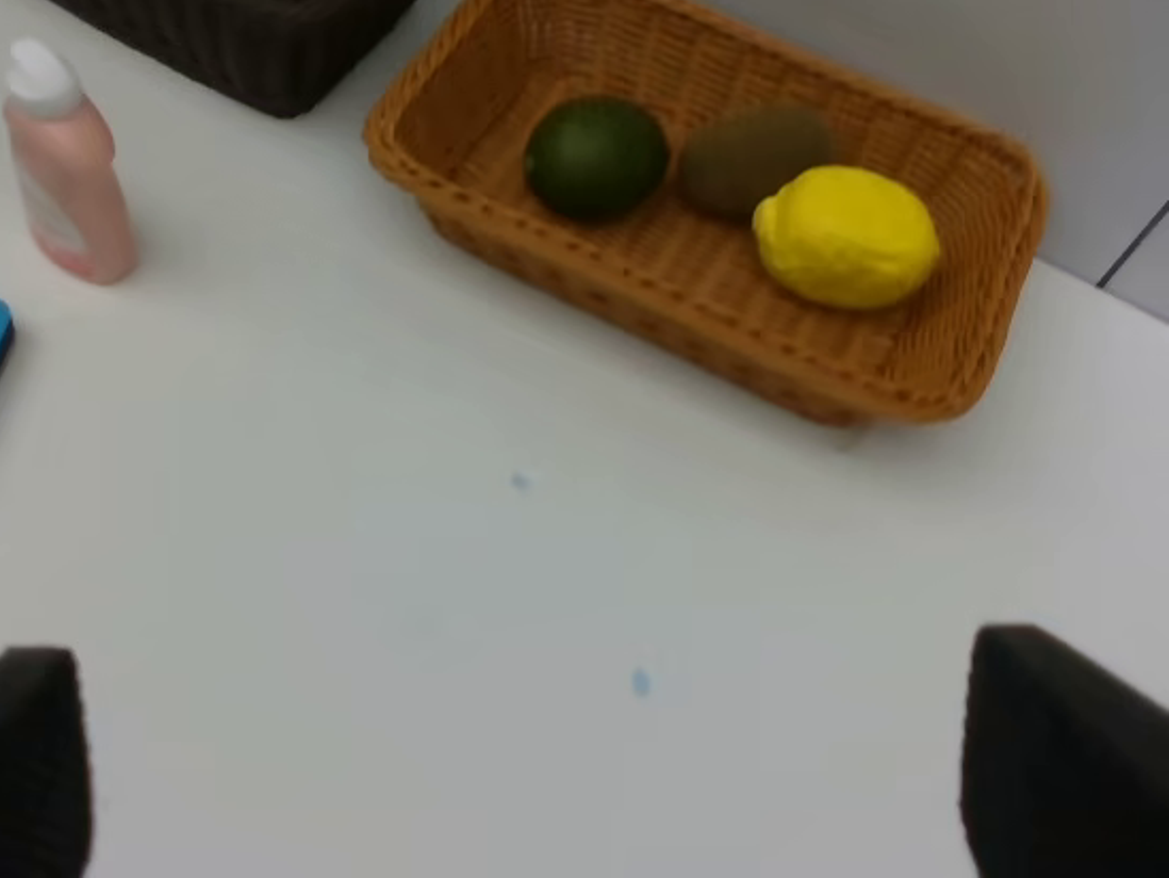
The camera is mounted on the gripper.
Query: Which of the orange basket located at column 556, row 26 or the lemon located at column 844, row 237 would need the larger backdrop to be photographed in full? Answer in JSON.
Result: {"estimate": "the orange basket"}
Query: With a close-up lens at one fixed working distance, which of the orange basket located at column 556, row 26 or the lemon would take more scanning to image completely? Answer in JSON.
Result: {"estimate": "the orange basket"}
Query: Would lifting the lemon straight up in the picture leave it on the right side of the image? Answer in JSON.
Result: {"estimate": "yes"}
